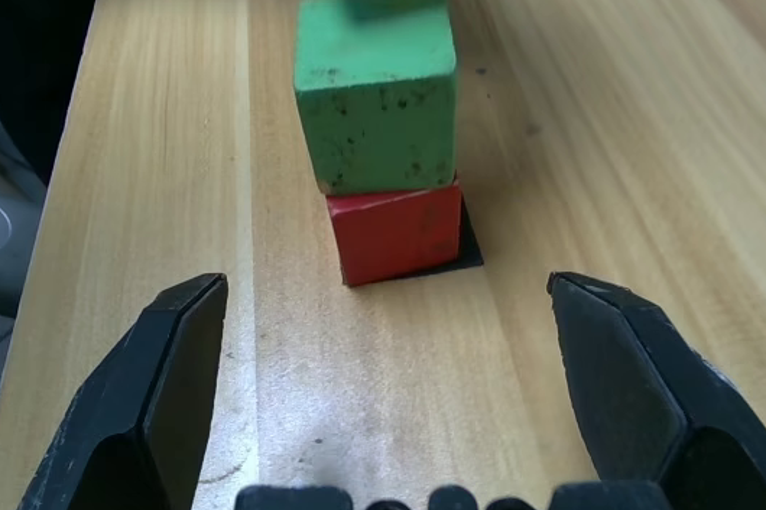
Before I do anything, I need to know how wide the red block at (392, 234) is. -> 3.9 cm
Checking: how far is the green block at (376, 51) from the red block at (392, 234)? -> 5.8 cm
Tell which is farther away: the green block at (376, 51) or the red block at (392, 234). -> the red block
